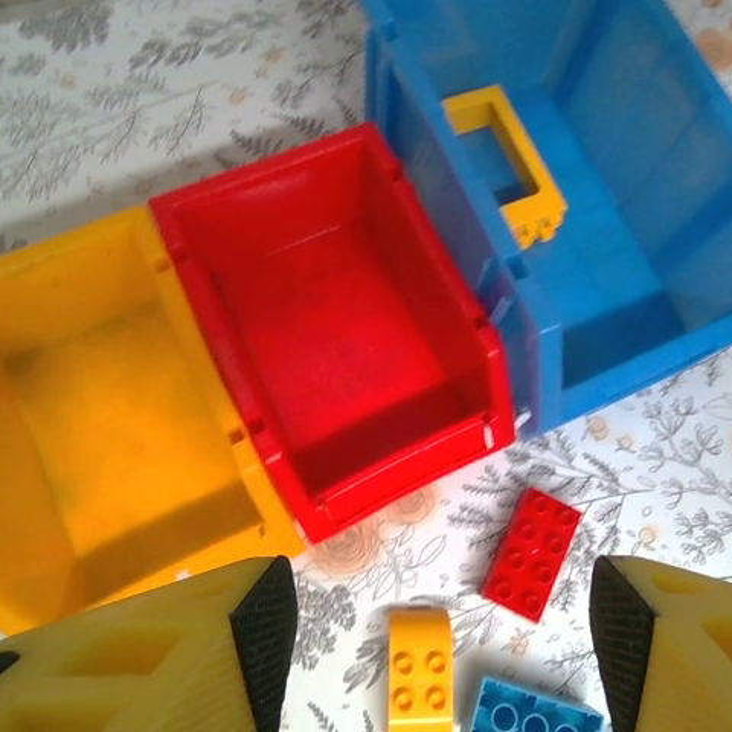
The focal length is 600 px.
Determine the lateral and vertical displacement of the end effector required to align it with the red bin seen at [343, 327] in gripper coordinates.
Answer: The in-plane displacement from the gripper axis to the red bin seen at [343, 327] amounts to 2.2 in to the left and 2.4 in down.
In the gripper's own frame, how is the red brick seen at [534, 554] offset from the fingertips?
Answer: The fingertips will meet the red brick seen at [534, 554] after a gripper-frame move of 2.0 in to the right, 6.0 in down and 6.6 in forward.
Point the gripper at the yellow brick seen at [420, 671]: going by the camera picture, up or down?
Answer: Head down to aim at the yellow brick seen at [420, 671].
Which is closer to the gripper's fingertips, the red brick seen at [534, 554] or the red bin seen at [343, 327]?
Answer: the red brick
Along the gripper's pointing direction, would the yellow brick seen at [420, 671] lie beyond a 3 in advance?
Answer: Yes
